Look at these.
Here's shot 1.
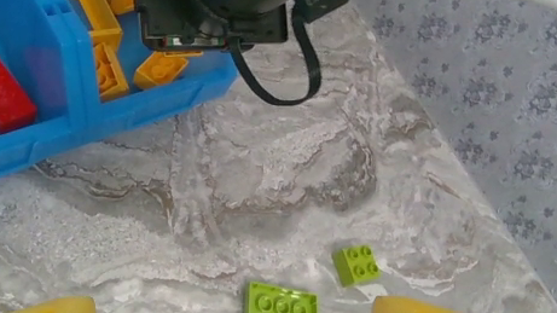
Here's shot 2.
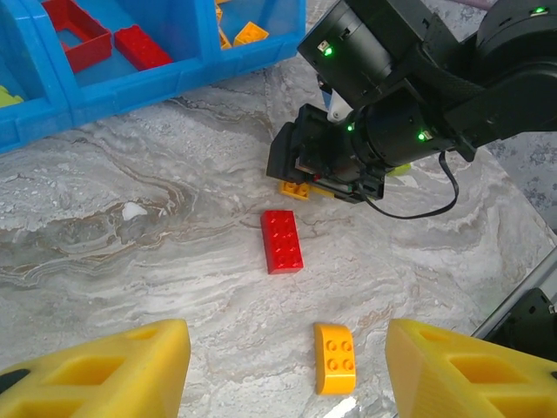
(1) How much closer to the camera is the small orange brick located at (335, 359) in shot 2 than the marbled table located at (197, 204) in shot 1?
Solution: 11.1 cm
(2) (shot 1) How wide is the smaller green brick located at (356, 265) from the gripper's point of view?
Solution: 3.6 cm
